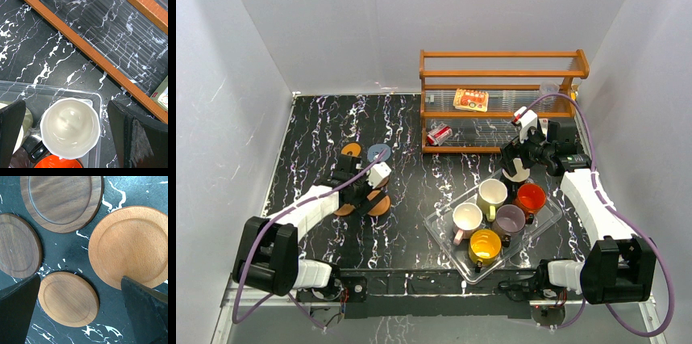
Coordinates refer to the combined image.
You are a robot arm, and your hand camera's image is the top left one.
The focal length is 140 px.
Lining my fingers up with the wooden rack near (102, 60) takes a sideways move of 2.8 in right.
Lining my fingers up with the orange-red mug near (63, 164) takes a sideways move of 0.5 in left.
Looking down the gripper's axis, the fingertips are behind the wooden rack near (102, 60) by 5.9 in.
